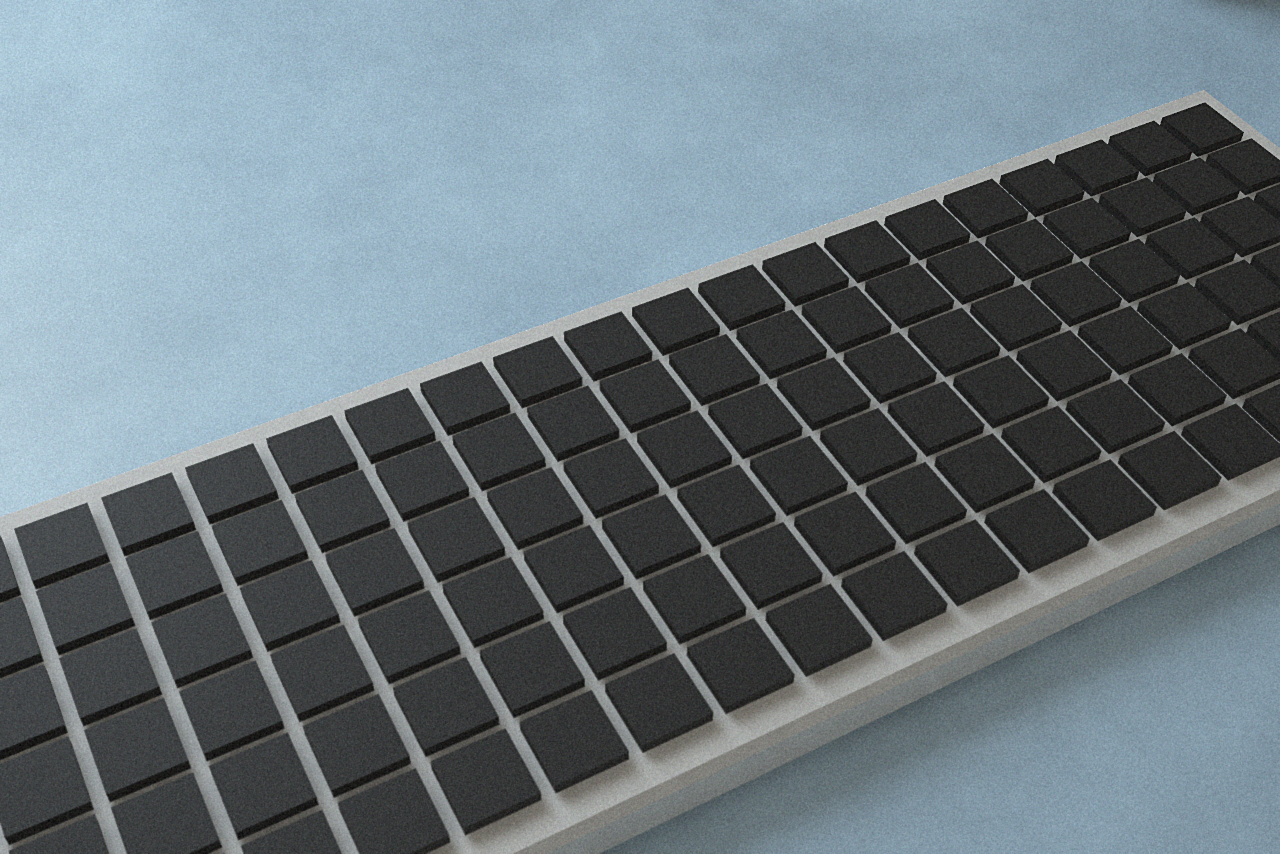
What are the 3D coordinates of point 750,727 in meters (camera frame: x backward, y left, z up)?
(-0.314, -0.022, -0.060)

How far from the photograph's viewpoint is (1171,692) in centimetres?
33.8

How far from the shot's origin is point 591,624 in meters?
0.33

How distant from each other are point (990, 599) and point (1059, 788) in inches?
1.62

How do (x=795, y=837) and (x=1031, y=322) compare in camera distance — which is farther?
(x=1031, y=322)

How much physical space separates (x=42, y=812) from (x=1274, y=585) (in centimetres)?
26.6

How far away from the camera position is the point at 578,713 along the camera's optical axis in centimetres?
31.2

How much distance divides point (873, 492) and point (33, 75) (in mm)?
298

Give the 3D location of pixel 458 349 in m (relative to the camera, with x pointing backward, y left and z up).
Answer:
(-0.405, 0.047, 0.020)

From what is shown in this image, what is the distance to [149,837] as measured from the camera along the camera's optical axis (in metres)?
0.29

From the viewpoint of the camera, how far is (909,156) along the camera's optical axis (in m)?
0.46

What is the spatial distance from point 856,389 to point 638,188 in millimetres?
110

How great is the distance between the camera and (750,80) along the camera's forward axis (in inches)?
19.16

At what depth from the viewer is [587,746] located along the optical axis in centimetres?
30.7

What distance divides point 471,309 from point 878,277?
10.6cm

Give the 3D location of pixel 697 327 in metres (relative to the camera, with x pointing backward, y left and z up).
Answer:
(-0.387, -0.014, 0.024)

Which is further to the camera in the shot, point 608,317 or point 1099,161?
point 1099,161

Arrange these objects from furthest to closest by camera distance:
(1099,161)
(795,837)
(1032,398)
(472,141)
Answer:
(472,141) > (1099,161) > (1032,398) > (795,837)

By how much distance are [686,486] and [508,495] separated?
0.04 meters

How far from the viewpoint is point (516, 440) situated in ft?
1.19

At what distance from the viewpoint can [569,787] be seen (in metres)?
0.30

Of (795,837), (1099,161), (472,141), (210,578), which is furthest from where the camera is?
(472,141)
